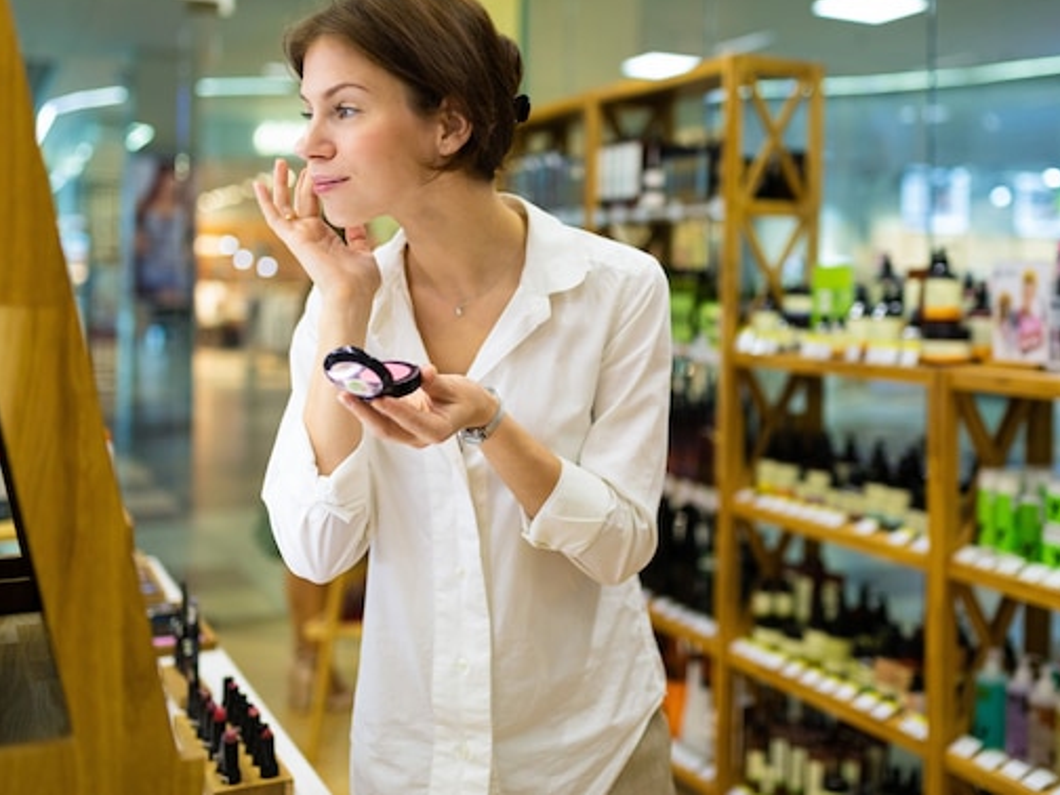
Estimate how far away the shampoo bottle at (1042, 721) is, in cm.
307.6
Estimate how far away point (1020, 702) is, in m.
3.139
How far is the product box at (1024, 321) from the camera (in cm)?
312.7
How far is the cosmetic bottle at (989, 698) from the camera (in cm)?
322.0
